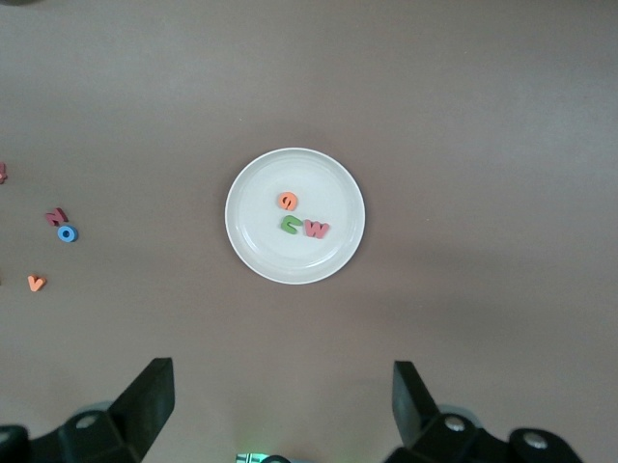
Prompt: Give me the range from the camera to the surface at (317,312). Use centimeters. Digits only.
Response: 59.4

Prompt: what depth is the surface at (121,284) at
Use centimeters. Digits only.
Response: 58.8

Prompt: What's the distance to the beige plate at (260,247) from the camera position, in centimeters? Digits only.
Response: 56.1

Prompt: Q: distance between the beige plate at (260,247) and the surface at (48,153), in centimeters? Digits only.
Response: 33.7

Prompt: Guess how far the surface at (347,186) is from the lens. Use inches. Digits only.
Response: 20.8

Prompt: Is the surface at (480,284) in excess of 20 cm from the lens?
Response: yes

